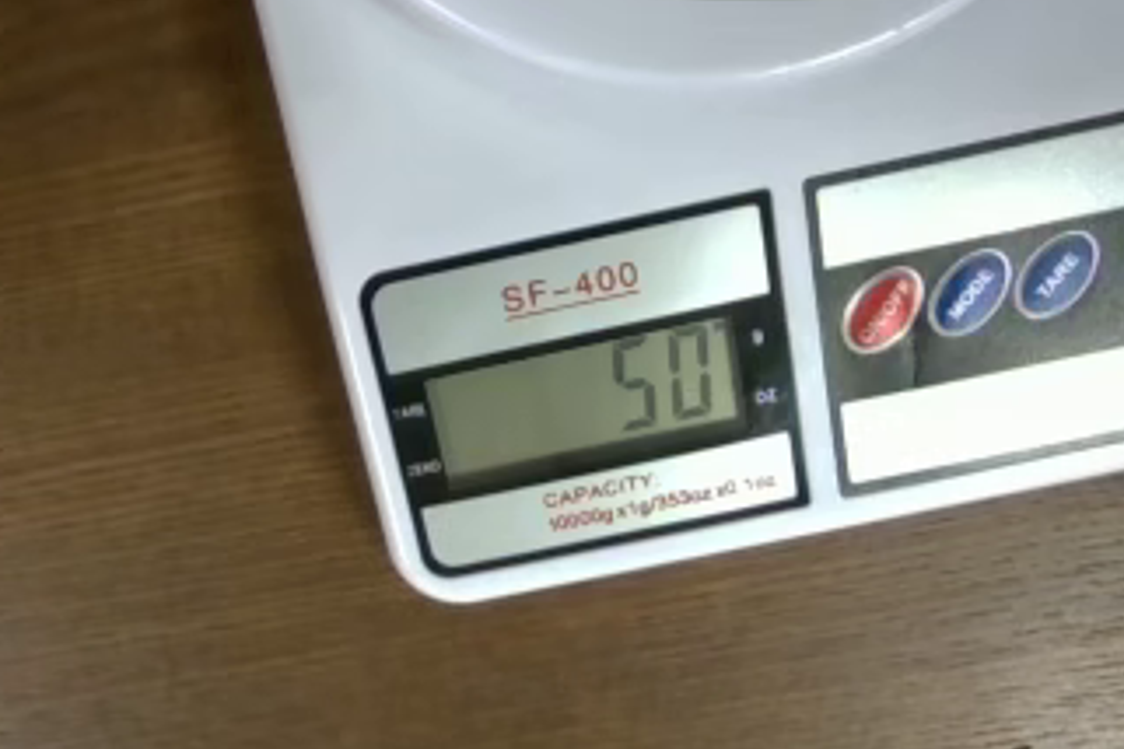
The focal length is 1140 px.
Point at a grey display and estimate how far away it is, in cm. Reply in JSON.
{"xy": [628, 390], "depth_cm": 19.3}
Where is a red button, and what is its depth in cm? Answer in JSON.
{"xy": [891, 299], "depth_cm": 18.8}
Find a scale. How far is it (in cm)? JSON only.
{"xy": [782, 225], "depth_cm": 18.5}
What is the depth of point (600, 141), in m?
0.181
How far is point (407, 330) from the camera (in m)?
0.189
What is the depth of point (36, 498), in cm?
21.8
